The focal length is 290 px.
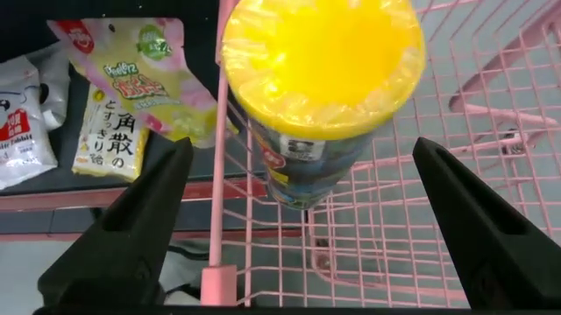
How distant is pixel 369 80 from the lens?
87 millimetres

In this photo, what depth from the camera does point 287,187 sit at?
0.177m

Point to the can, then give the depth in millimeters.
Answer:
(323, 60), 90 millimeters

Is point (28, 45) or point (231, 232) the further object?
point (231, 232)

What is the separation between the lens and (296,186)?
0.166 metres

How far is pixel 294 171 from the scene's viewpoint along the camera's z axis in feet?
0.443

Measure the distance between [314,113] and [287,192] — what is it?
114 mm

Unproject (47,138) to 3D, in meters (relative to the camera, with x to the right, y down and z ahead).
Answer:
(-0.414, -0.034, 0.512)

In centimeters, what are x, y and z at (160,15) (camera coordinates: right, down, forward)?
(-11.4, -13.7, 27.5)

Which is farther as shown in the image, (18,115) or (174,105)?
(18,115)

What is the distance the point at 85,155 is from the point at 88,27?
240mm

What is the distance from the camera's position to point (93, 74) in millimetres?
347

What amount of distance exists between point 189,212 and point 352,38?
85.5cm

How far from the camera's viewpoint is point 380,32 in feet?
0.300

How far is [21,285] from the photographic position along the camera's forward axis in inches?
39.94

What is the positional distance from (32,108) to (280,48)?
0.594m

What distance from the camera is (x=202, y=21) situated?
0.278 metres

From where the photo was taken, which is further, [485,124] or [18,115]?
[485,124]
